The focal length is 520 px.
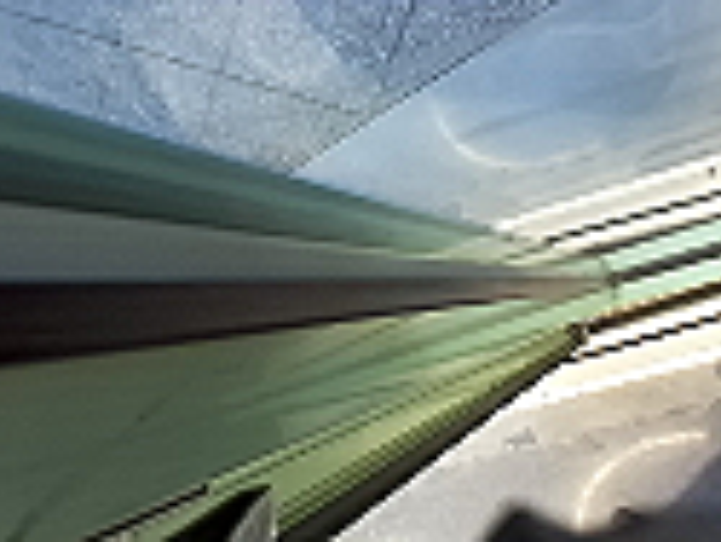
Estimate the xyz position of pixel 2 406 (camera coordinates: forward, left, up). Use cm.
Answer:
(13.3, 9.1, -3.5)

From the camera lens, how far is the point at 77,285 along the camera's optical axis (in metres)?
0.133

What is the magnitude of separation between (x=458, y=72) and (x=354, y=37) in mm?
202

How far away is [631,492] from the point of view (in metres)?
0.999

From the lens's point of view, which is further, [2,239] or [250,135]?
[250,135]

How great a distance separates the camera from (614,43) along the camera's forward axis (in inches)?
32.99

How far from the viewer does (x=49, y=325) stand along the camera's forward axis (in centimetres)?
12.5

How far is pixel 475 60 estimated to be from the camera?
0.935 meters

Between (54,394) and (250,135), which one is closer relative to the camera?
(54,394)

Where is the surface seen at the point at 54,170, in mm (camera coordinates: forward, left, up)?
(170, 99, 33)

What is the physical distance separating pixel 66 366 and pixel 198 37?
1.046 meters

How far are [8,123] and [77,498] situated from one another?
0.119 m

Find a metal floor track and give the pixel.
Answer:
[695, 308]

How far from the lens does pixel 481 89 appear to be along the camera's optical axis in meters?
0.960

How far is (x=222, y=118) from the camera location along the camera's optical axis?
3.732 feet

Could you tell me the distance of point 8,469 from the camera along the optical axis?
0.141 metres

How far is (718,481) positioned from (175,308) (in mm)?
1086

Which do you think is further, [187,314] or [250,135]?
[250,135]
